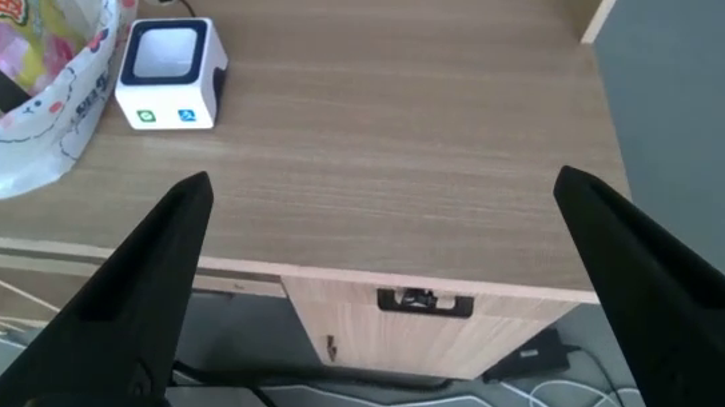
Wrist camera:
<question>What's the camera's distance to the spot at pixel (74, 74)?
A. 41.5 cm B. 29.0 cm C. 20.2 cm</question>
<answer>A</answer>
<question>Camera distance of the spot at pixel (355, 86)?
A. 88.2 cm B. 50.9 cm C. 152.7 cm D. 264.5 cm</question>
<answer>B</answer>
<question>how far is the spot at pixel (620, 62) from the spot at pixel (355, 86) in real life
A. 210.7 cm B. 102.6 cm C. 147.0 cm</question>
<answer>C</answer>
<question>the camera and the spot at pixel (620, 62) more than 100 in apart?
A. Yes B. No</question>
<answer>B</answer>
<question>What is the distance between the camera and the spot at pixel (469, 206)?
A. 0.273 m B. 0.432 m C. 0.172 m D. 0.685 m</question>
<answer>B</answer>
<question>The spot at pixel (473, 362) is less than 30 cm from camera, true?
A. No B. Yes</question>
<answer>A</answer>
